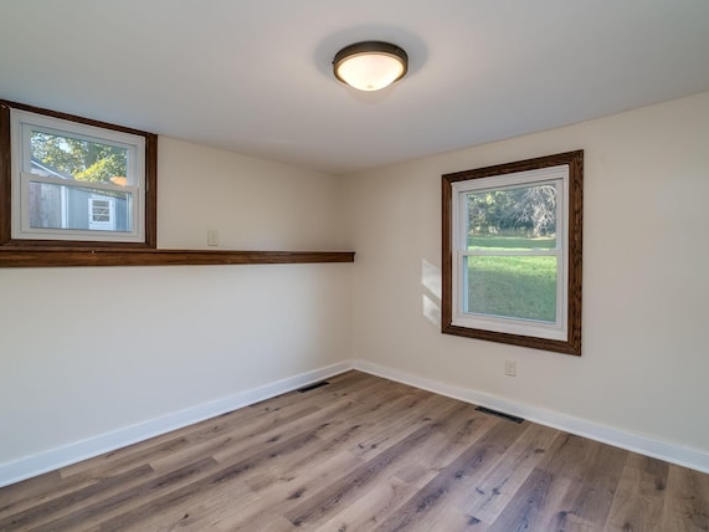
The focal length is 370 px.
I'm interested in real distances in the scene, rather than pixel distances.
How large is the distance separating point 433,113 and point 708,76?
142 cm

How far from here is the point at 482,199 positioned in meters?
3.19

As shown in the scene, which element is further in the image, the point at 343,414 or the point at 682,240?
the point at 343,414

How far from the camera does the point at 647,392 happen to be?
2391 mm

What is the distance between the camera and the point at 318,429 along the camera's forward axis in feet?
8.83

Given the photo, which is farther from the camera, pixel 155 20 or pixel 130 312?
pixel 130 312

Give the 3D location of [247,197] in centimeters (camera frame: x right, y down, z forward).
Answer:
(-97, -62, 329)

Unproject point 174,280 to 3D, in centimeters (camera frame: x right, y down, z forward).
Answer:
(-137, 11, 274)

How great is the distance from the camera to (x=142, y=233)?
266cm

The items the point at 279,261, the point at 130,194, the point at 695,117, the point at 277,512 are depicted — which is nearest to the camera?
the point at 277,512

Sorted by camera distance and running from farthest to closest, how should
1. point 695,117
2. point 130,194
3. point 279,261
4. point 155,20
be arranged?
point 279,261 > point 130,194 > point 695,117 > point 155,20

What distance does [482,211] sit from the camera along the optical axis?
10.5ft

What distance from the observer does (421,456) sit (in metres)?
2.35

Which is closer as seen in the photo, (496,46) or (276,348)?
(496,46)

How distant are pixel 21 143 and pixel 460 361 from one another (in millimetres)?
3543

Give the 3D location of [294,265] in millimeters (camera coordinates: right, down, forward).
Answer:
(-590, -5, 3569)

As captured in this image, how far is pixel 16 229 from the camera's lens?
216 centimetres

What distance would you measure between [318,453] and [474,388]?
4.98 feet

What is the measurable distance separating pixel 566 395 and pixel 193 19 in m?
3.19

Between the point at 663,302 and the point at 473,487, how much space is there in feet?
5.38

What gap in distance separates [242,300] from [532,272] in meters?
2.40

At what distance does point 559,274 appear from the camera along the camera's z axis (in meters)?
2.76

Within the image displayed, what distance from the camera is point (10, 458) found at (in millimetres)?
2056
